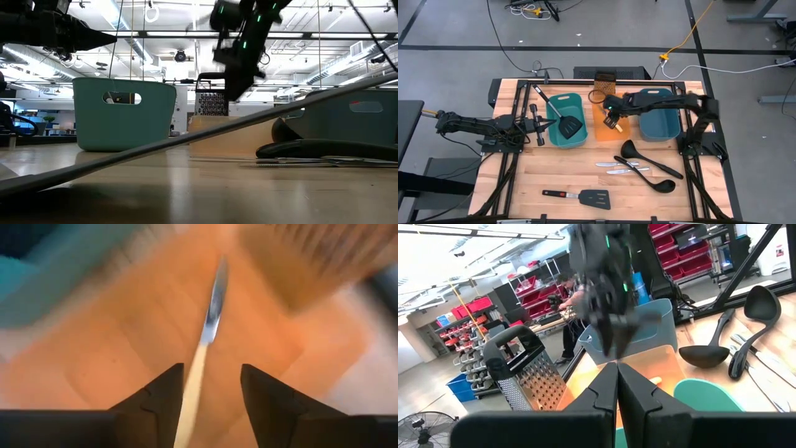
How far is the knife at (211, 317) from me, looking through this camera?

23.3 centimetres

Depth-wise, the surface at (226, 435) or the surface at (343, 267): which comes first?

the surface at (343, 267)

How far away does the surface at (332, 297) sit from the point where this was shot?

25.5 centimetres

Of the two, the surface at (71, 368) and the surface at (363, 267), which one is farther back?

the surface at (71, 368)

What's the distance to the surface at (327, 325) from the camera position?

25.0 centimetres

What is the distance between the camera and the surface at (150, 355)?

22.2 centimetres

